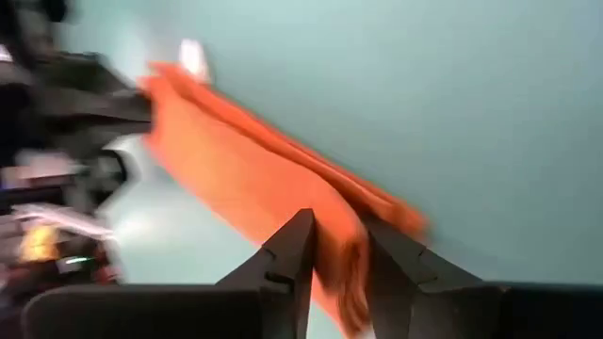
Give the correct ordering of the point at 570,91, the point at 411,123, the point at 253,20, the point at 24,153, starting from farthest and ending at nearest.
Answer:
the point at 24,153, the point at 253,20, the point at 411,123, the point at 570,91

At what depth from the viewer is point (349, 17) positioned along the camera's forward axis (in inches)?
4.29

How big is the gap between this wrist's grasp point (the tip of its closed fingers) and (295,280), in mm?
49

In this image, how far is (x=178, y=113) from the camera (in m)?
0.204

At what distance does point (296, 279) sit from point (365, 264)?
39 mm

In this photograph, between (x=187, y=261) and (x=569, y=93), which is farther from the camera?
(x=187, y=261)

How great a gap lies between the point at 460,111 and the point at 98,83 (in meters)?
0.278

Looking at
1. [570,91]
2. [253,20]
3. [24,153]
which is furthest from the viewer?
[24,153]

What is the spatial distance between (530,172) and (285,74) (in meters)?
0.100

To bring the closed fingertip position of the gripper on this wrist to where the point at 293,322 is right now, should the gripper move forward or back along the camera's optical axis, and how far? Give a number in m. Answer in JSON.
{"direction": "back", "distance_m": 0.047}

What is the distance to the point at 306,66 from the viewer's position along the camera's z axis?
5.00 inches

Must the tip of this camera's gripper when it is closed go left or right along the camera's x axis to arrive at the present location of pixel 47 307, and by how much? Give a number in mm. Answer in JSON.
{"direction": "left", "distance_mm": 39}

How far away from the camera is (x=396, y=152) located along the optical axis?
0.102 m

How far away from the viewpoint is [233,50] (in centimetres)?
16.4

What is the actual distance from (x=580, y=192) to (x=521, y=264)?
2.3cm

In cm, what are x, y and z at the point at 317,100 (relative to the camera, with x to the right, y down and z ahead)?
(0.6, -2.9, 12.5)

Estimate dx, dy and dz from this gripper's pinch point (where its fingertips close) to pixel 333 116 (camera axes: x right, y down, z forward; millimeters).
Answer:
(1, -40, 10)

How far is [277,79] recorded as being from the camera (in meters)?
0.141

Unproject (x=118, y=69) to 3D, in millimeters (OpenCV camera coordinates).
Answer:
(-190, -105, 312)

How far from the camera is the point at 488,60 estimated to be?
0.079 m

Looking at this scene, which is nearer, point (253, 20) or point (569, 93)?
point (569, 93)

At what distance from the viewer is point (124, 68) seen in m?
0.297

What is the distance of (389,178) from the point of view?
0.105 metres

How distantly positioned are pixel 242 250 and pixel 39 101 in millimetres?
197

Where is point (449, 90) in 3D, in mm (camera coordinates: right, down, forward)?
(42, -23, 87)

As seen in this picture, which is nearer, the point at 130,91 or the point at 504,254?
the point at 504,254

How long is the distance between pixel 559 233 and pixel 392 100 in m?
0.057
